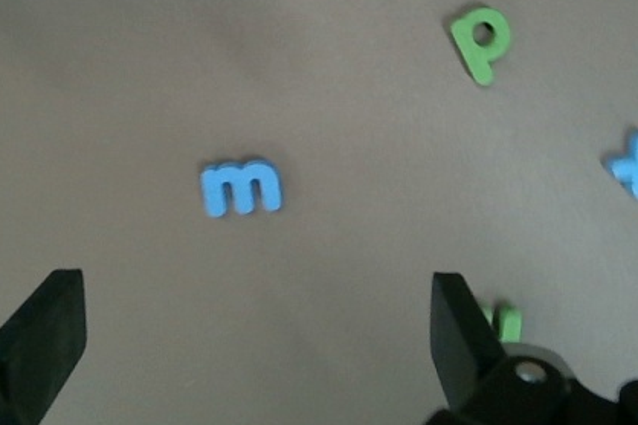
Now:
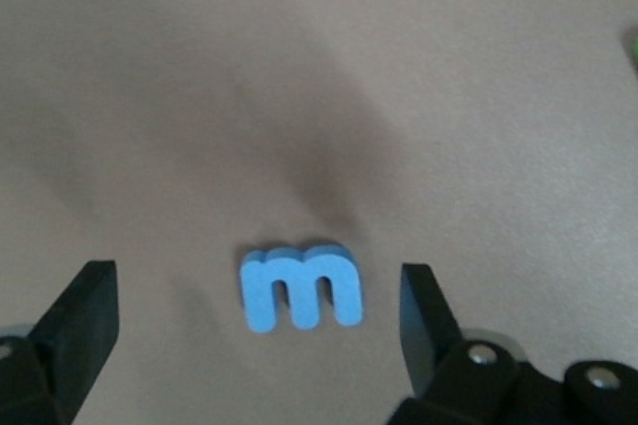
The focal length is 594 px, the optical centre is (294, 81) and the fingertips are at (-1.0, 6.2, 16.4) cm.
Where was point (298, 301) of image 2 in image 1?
[239, 196]
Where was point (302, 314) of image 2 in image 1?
[242, 204]
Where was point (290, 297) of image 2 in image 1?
[233, 193]
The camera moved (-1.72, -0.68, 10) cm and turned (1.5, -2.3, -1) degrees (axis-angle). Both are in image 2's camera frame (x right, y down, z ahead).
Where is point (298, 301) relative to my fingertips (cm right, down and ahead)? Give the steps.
Match in image 1: (239, 196)
Lens distortion: small
Without the rotation = (239, 196) rotated by (-1.5, 2.3, 1) degrees = (261, 211)
Disparity in y = 211 - 301 = -90 px
Pixels from centre = 211 - 81 = 130 px
Depth = (focal length * move down - pixels from centre * move ahead) / disparity = (594 * (-0.68) - 130 * 10) / (-90) = (-403.92 - 1300) / (-90) = -1703.92 / (-90) = 18.9 cm
Right of the camera = (x - centre x) * depth / focal length = (298 - 294) * 18.9 / 594 = 0.1 cm
Down from the camera = (y - centre y) * depth / focal length = (301 - 81) * 18.9 / 594 = 7.0 cm
Offset = (right, down, depth) - fingertips = (0.1, 7.0, 18.9) - (-1.0, 6.2, 16.4) = (1.1, 0.8, 2.5) cm
Would closing now pinch that exact spot? no
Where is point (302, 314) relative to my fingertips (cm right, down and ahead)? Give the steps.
Match in image 1: (242, 204)
Lens distortion: small
Without the rotation = (242, 204) rotated by (-1.5, 2.3, 1) degrees = (263, 219)
Disparity in y = 219 - 314 = -95 px
Pixels from centre = 219 - 81 = 138 px
Depth = (focal length * move down - pixels from centre * move ahead) / disparity = (594 * (-0.68) - 138 * 10) / (-95) = (-403.92 - 1380) / (-95) = -1783.92 / (-95) = 18.8 cm
Right of the camera = (x - centre x) * depth / focal length = (302 - 294) * 18.8 / 594 = 0.3 cm
Down from the camera = (y - centre y) * depth / focal length = (314 - 81) * 18.8 / 594 = 7.4 cm
Offset = (right, down, depth) - fingertips = (0.3, 7.4, 18.8) - (-1.0, 6.2, 16.4) = (1.3, 1.2, 2.4) cm
Would closing now pinch that exact spot? no
